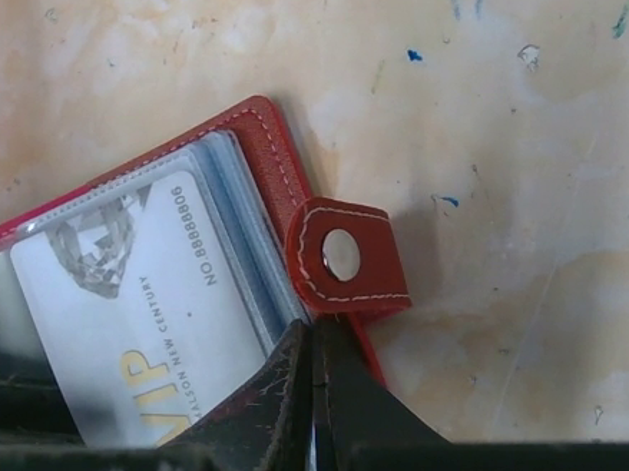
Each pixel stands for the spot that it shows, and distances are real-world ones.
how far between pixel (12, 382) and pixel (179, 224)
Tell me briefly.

About 2.7 inches.

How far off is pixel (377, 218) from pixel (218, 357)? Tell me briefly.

It comes to 2.1 inches.

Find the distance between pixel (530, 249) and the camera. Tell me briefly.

Depth: 5.2 inches.

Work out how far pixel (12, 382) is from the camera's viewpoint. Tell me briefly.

Estimated at 6.8 inches.

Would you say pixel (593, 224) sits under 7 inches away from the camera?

Yep

